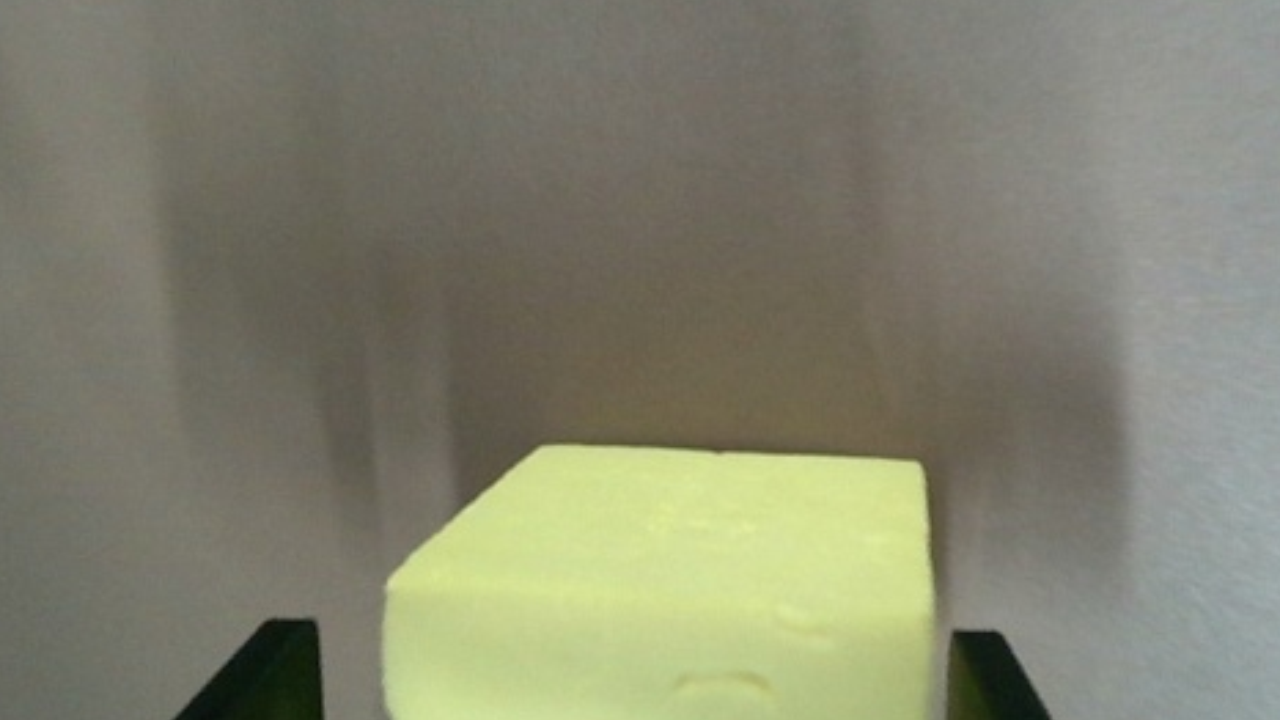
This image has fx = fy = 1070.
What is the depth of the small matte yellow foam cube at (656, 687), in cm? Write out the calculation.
Physical size ~ 6.1 cm
Edges: (385, 687), (927, 687)
Size in pixels = 927 - 385 = 542 px
Distance from the camera = focal length * physical size / size in pixels = 1070 * 6.1 / 542 = 12.0 cm
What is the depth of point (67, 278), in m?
0.204
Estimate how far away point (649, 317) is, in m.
0.174
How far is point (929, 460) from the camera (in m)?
0.165
